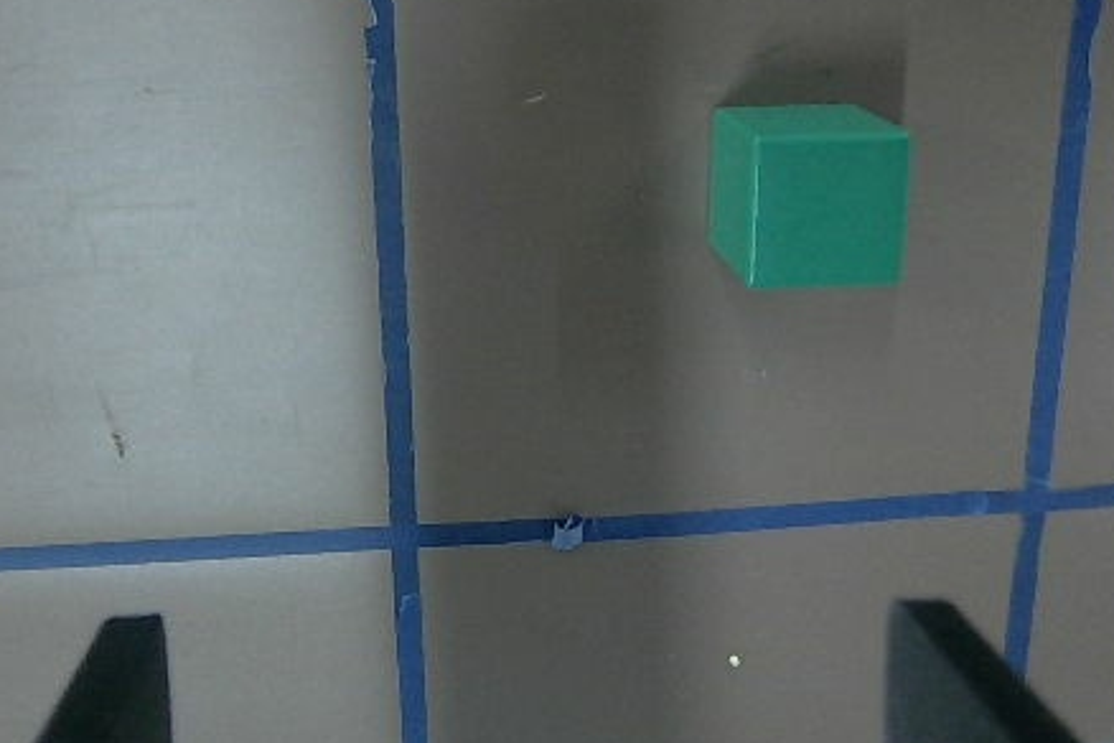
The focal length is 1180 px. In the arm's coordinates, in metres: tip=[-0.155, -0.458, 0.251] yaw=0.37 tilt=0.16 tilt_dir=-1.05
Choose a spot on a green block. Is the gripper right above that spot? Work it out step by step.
Green block: pixel (810, 194)
Going straight down, the gripper lands at: (442, 178)
Offset right in the image: about 0.114 m
Offset up in the image: about 0.003 m
Image right, in the arm's axes = (cos(yaw), sin(yaw)) = (cos(0.37), sin(0.37)) = (0.932, 0.362)
Image up, in the arm's axes = (-sin(yaw), cos(yaw)) = (-0.362, 0.932)
Move = offset right * image right + offset up * image up = 0.114 * (0.932, 0.362) + 0.003 * (-0.362, 0.932) = (0.105, 0.044) m
Goal = tip + move = (-0.155, -0.458) + (0.105, 0.044) = (-0.050, -0.414) m
Length of the move = sqrt(0.105^2 + 0.044^2) = 0.114 m
Lined up (within 0.02 m)? 0.114 >= 0.02, so no
